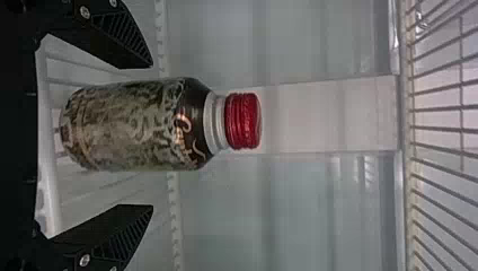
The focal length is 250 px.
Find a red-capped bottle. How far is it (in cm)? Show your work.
Pixel: (141, 125)
Opposite edges: (159, 80), (161, 170)
Size in the image = √((161 − 159)² + (170 − 80)²) = 90 px
Actual size ≈ 5.8 cm
Distance = focal length × actual size / size in the image = 250 × 5.8 / 90 = 16.1 cm
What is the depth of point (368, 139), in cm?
27.3
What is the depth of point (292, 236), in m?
0.32
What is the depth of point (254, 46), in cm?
30.6
